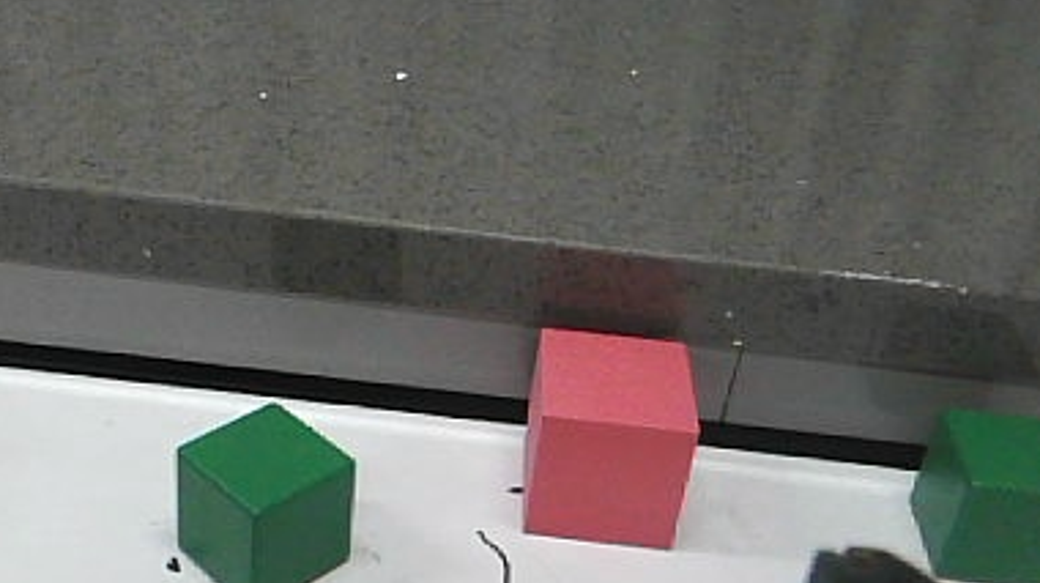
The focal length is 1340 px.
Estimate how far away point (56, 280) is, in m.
0.588
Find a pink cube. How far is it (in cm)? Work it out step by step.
Location: (614, 398)
Opposite edges: (600, 541), (622, 337)
Apparent size = sqrt((622 - 600)^2 + (541 - 337)^2) = 205 px
True size: about 8.2 cm
Distance = focal length * true size / apparent size = 1340 * 8.2 / 205 = 53.6 cm
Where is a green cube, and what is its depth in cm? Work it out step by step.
Location: (266, 488)
Opposite edges: (228, 426), (306, 582)
Apparent size = sqrt((306 - 228)^2 + (582 - 426)^2) = 174 px
True size: about 6.5 cm
Distance = focal length * true size / apparent size = 1340 * 6.5 / 174 = 50.1 cm
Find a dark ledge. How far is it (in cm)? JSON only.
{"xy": [877, 132], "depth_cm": 65.4}
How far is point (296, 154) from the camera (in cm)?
59.6
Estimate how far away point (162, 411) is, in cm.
58.9
